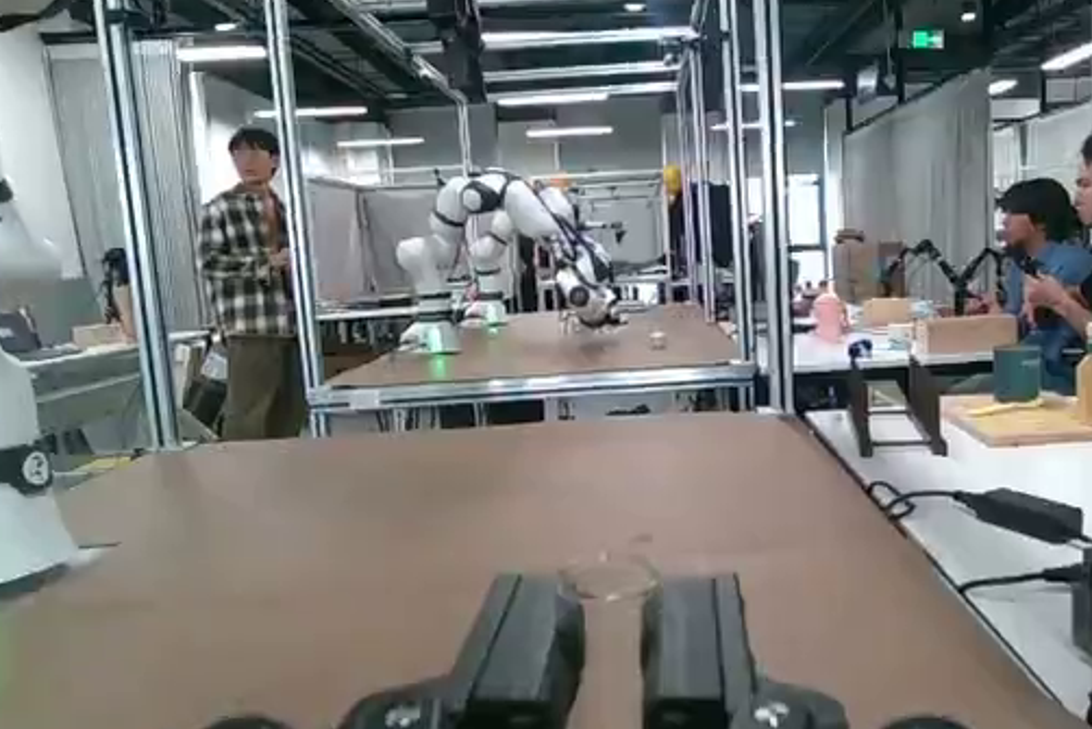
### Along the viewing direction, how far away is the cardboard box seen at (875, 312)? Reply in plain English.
293.6 centimeters or so.

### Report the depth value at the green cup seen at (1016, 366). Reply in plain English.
I'd say 151.2 centimeters.

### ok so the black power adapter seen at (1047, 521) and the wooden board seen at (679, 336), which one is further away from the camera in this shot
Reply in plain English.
the wooden board

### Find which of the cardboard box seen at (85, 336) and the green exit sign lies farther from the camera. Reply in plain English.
My answer is the green exit sign.

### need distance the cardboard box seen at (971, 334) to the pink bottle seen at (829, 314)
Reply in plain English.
Approximately 59.9 centimeters.

